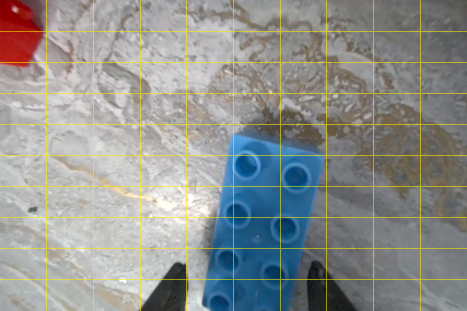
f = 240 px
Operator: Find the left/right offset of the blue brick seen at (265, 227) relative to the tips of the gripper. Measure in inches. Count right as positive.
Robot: 0.2
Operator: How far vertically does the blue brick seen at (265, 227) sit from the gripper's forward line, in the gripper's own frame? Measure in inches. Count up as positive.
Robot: 1.0
